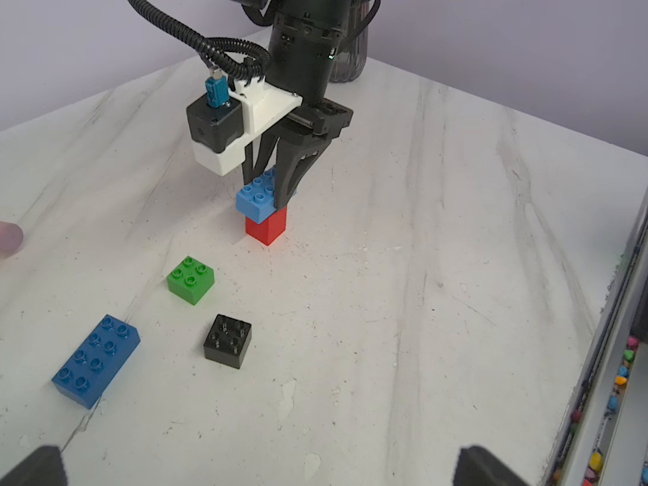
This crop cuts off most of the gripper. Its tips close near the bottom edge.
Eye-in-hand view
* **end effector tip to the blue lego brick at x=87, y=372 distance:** 10 inches.
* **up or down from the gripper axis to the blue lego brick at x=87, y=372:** Down.
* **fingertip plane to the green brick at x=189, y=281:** 10 inches.
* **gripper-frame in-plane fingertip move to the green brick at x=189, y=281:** Left 3 inches, down 4 inches.
